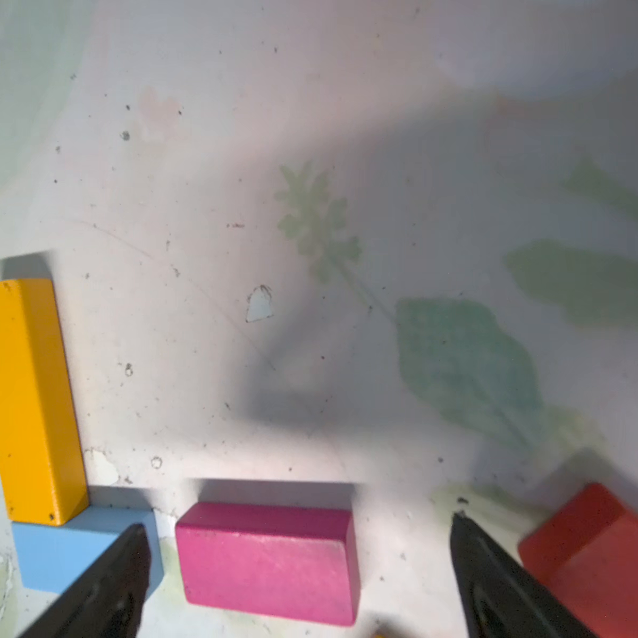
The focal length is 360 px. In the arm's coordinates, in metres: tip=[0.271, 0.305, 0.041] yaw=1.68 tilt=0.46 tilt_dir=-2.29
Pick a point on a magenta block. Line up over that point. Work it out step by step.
Magenta block: at (266, 557)
Going straight down, the gripper lands at: (316, 476)
Offset right in the picture ≈ -0.012 m
Offset up in the picture ≈ -0.021 m
Picture right, in the arm's axes = (cos(yaw), sin(yaw)) = (cos(1.68), sin(1.68)) = (-0.109, 0.994)
Picture up, in the arm's axes = (-sin(yaw), cos(yaw)) = (-0.994, -0.109)
Move = offset right * picture right + offset up * picture up = -0.012 * (-0.109, 0.994) + (-0.021) * (-0.994, -0.109) = (0.022, -0.010) m
Goal = tip + move = (0.271, 0.305) + (0.022, -0.010) = (0.293, 0.295) m
Distance to move = sqrt(0.022^2 + (-0.010)^2) = 0.024 m
Lined up before moving (within 0.02 m)? 0.024 >= 0.02, so no
